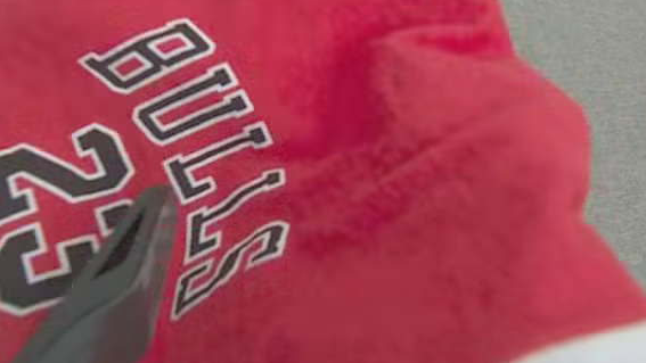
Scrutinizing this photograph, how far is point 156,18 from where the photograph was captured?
144 millimetres

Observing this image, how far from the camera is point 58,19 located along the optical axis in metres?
0.137

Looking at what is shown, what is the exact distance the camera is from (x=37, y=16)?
0.445ft

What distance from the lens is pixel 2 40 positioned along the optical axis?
13.6 cm

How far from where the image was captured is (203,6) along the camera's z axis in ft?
0.482

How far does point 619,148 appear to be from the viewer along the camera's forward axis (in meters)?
0.229

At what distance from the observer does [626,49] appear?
10.21 inches

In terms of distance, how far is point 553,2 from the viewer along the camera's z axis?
0.840 feet
